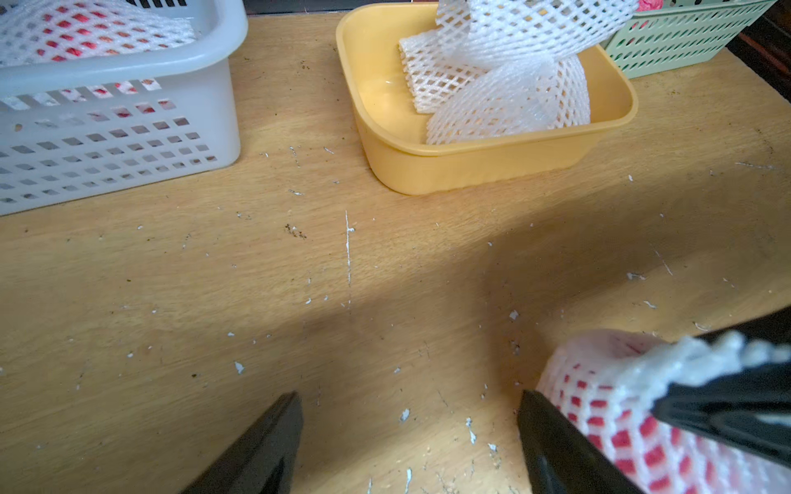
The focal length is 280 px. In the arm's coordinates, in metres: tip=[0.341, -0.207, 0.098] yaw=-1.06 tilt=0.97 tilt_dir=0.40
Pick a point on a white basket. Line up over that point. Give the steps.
White basket: at (83, 145)
Where the gripper would land: (383, 408)
Error right in the image ≈ -0.179 m
Error up in the image ≈ 0.124 m
Image right, in the arm's axes = (cos(yaw), sin(yaw)) = (cos(-1.06), sin(-1.06)) = (0.489, -0.872)
Image up, in the arm's axes = (-sin(yaw), cos(yaw)) = (0.872, 0.489)
Move = error right × image right + error up × image up = -0.179 × (0.489, -0.872) + 0.124 × (0.872, 0.489) = (0.021, 0.217) m
Goal = tip + move = (0.341, -0.207) + (0.021, 0.217) = (0.362, 0.010) m
Distance to move = √(0.021² + 0.217²) = 0.218 m
Lined up to begin with (within 0.02 m)? 0.218 ≥ 0.02, so no
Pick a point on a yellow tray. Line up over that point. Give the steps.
Yellow tray: at (413, 167)
Where the gripper would land: (383, 408)
Error right in the image ≈ 0.013 m
Error up in the image ≈ 0.144 m
Image right, in the arm's axes = (cos(yaw), sin(yaw)) = (cos(-1.06), sin(-1.06)) = (0.489, -0.872)
Image up, in the arm's axes = (-sin(yaw), cos(yaw)) = (0.872, 0.489)
Move = error right × image right + error up × image up = 0.013 × (0.489, -0.872) + 0.144 × (0.872, 0.489) = (0.132, 0.059) m
Goal = tip + move = (0.341, -0.207) + (0.132, 0.059) = (0.473, -0.148) m
Distance to move = √(0.132² + 0.059²) = 0.145 m
Lined up to begin with (within 0.02 m)? 0.145 ≥ 0.02, so no
